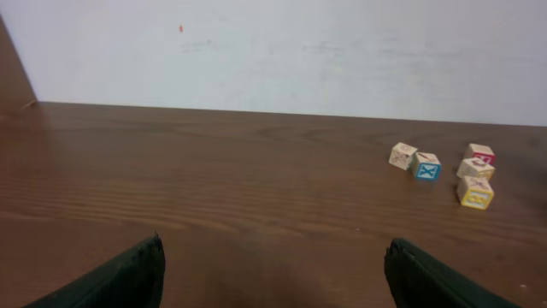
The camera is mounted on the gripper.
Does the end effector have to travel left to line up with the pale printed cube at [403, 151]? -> no
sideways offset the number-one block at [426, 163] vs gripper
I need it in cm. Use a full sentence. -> The lateral offset of the number-one block at [426, 163] from the gripper fingertips is 22.2 cm right.
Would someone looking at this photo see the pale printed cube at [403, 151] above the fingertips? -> Yes.
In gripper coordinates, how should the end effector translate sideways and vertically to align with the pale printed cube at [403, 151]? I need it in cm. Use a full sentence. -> The alignment correction needed for the pale printed cube at [403, 151] in the gripper's own frame is 20.1 cm right and 11.1 cm down.
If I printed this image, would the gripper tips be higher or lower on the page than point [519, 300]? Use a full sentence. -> In the image, the gripper tips appear higher than point [519, 300].
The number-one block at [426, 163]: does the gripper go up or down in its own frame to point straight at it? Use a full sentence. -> To aim directly at the number-one block at [426, 163], the end effector must shift, in its own frame, down.
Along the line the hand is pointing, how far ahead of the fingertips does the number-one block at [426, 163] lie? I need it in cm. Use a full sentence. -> Only counting the approach direction, the number-one block at [426, 163] is forward of the fingertip plane by 28.6 cm.
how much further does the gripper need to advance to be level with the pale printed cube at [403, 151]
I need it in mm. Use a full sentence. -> Counting only the direction the gripper points, the pale printed cube at [403, 151] is ahead of the jaw tips by 317 mm.
